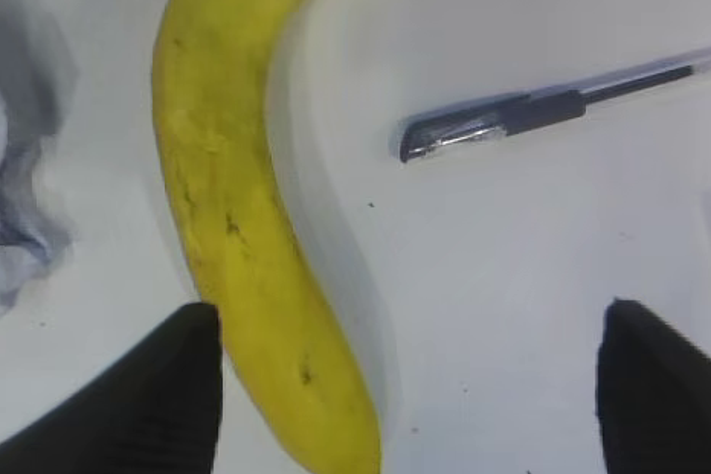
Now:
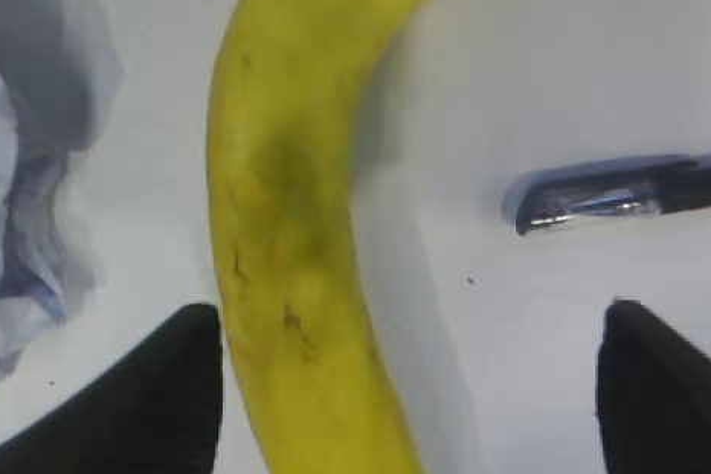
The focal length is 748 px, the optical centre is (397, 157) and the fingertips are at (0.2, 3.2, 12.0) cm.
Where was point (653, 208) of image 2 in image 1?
[500, 132]
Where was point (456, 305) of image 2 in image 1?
[362, 223]
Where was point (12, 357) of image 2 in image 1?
[13, 294]
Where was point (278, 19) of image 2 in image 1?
[198, 9]
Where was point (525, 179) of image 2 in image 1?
[403, 121]
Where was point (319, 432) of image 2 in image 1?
[261, 312]
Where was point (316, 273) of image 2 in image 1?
[247, 193]
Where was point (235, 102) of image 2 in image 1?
[173, 73]
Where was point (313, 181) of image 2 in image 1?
[239, 126]
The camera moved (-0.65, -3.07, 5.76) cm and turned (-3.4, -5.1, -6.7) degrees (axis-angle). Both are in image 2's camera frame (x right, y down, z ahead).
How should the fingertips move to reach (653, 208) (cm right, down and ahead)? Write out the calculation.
In image 1: (500, 132)
Lens distortion: small
Corrected for the turn = (500, 132) rotated by (3.4, 5.1, 6.7) degrees = (574, 103)
Disparity in y = 103 − 208 = -105 px
Pixels from centre = 103 − 157 = -54 px
Depth = (focal length × move down − pixels from centre × move ahead) ÷ disparity = (748 × (-3.07) − (-54) × 5.76) ÷ (-105) = (-2296.36 − (-311.04)) ÷ (-105) = -1985.32 ÷ (-105) = 18.9 cm
Right of the camera = (x − centre x) × depth ÷ focal length = (653 − 397) × 18.9 ÷ 748 = 6.5 cm
Down from the camera = (y − centre y) × depth ÷ focal length = (208 − 157) × 18.9 ÷ 748 = 1.3 cm
From the fingertips = (right, down, depth) − fingertips = (6.5, 1.3, 18.9) − (0.2, 3.2, 12.0) = (6.3, -1.9, 6.9) cm
Between the fingers? no
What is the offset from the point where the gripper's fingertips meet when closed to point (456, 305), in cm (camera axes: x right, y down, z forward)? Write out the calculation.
In image 1: (362, 223)
Lens distortion: small
Corrected for the turn = (362, 223) rotated by (3.4, 5.1, 6.7) degrees = (424, 178)
Disparity in y = 178 − 305 = -127 px
Pixels from centre = 178 − 157 = 21 px
Depth = (focal length × move down − pixels from centre × move ahead) ÷ disparity = (748 × (-3.07) − 21 × 5.76) ÷ (-127) = (-2296.36 − 120.96) ÷ (-127) = -2417.32 ÷ (-127) = 19.0 cm
Right of the camera = (x − centre x) × depth ÷ focal length = (456 − 397) × 19.0 ÷ 748 = 1.5 cm
Down from the camera = (y − centre y) × depth ÷ focal length = (305 − 157) × 19.0 ÷ 748 = 3.8 cm
From the fingertips = (right, down, depth) − fingertips = (1.5, 3.8, 19.0) − (0.2, 3.2, 12.0) = (1.3, 0.6, 7.0) cm
Between the fingers? no
